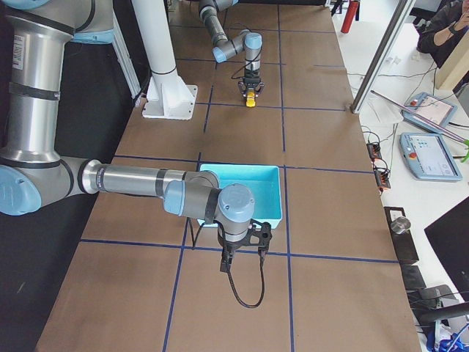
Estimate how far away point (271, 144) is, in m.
1.314
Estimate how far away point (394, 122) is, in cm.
154.4
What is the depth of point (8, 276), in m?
0.822
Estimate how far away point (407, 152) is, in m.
1.391
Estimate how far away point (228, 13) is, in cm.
205.8
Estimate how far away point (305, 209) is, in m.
1.117
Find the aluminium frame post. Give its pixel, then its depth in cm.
(403, 11), 101.6 cm
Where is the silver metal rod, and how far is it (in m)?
(421, 116), 1.507 m
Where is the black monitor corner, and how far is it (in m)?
(449, 234), 0.898 m
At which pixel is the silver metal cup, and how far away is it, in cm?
(399, 225), 108.3 cm
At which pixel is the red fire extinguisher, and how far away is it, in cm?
(346, 27), 208.7 cm
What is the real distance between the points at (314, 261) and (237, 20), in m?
1.804
